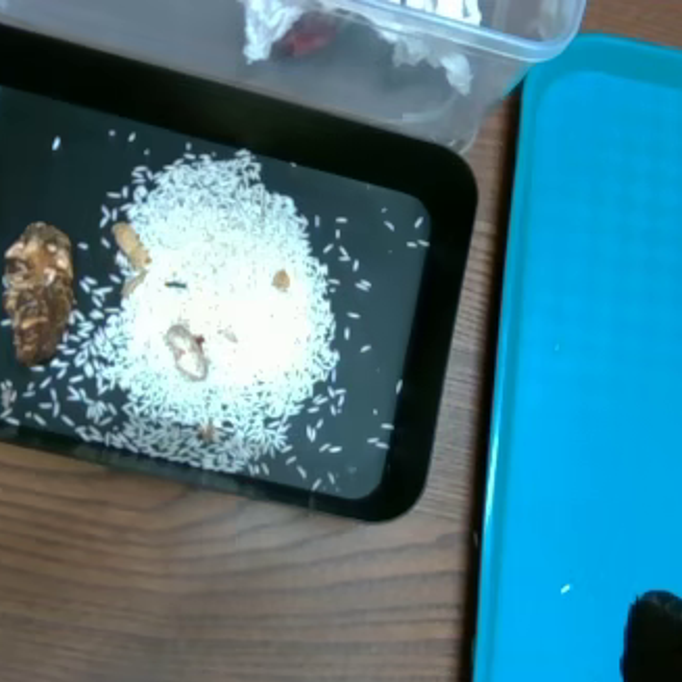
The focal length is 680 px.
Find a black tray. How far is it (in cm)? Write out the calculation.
Location: (7, 90)
Opposite edges: (107, 462), (193, 79)
Span in pixels = sqrt((193 - 107)**2 + (462 - 79)**2) = 393 px
Physical span ~ 18.8 cm
Distance from the camera = focal length * physical span / span in pixels = 680 * 18.8 / 393 = 32.5 cm
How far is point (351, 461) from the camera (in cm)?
34.1
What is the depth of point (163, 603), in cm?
32.1
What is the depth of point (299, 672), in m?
0.324
